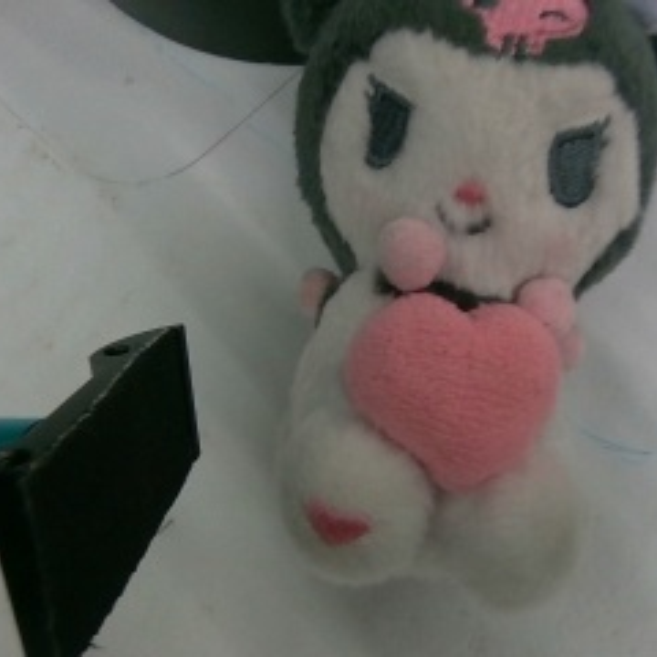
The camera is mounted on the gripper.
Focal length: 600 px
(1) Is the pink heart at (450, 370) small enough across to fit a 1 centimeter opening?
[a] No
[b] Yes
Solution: a
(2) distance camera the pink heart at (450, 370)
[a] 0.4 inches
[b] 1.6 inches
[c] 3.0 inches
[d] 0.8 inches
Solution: c
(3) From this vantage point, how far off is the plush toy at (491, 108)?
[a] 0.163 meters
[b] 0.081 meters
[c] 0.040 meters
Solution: b
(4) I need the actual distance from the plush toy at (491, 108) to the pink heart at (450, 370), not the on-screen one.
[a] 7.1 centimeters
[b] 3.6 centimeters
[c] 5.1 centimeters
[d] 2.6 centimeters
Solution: b
